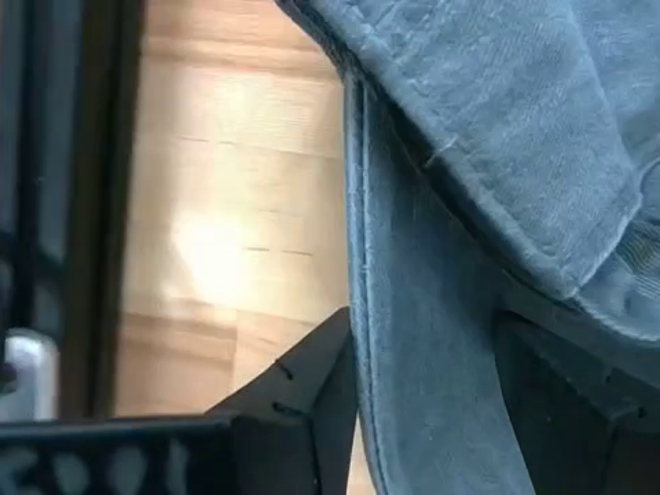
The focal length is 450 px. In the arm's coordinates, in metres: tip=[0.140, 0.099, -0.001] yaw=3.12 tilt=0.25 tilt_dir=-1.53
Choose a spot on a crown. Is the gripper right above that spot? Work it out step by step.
Crown: pixel (571, 124)
Where the gripper would land: (435, 329)
Error right in the image ≈ 0.027 m
Error up in the image ≈ 0.048 m
Image right, in the arm's axes = (cos(yaw), sin(yaw)) = (cos(3.12), sin(3.12)) = (-1.000, 0.022)
Image up, in the arm's axes = (-sin(yaw), cos(yaw)) = (-0.022, -1.000)
Move = error right × image right + error up × image up = 0.027 × (-1.000, 0.022) + 0.048 × (-0.022, -1.000) = (-0.028, -0.047) m
New position = tip + move = (0.140, 0.099) + (-0.028, -0.047) = (0.112, 0.052) m
Distance to move = √((-0.028)² + (-0.047)²) = 0.055 m
Lined up (within 0.02 m)? 0.055 ≥ 0.02, so no
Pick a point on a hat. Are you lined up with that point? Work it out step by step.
Hat: pixel (418, 343)
Where the gripper would land: (435, 329)
Error right in the image ≈ -0.005 m
Error up in the image ≈ -0.001 m
Image right, in the arm's axes = (cos(yaw), sin(yaw)) = (cos(3.12), sin(3.12)) = (-1.000, 0.022)
Image up, in the arm's axes = (-sin(yaw), cos(yaw)) = (-0.022, -1.000)
Move = error right × image right + error up × image up = -0.005 × (-1.000, 0.022) + (-0.001) × (-0.022, -1.000) = (0.005, 0.001) m
New position = tip + move = (0.140, 0.099) + (0.005, 0.001) = (0.145, 0.100) m
Distance to move = √(0.005² + 0.001²) = 0.005 m
Lined up (within 0.02 m)? 0.005 < 0.02, so yes
